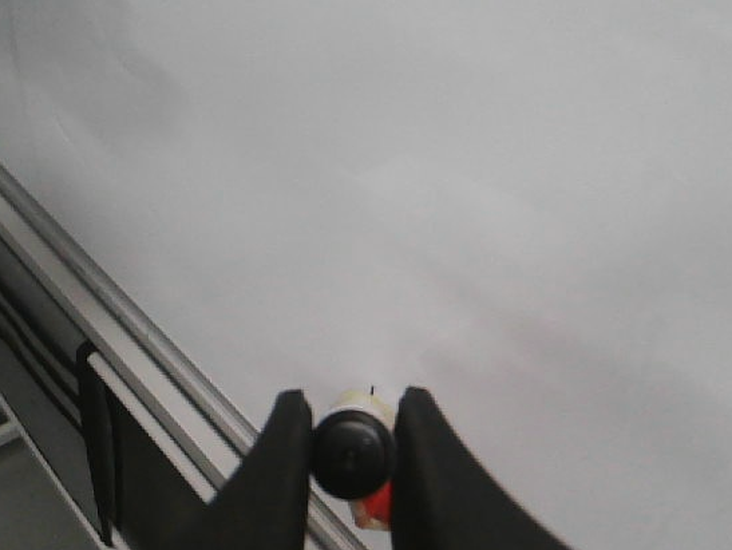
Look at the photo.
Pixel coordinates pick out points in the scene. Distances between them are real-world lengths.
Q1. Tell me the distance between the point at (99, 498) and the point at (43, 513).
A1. about 686 millimetres

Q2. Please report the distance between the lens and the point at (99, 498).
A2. about 601 millimetres

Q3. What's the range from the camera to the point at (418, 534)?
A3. about 81 millimetres

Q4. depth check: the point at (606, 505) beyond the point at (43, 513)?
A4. no

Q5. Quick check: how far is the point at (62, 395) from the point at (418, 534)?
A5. about 526 millimetres

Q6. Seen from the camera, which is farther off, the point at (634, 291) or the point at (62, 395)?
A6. the point at (62, 395)

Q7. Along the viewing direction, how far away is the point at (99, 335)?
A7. about 411 millimetres

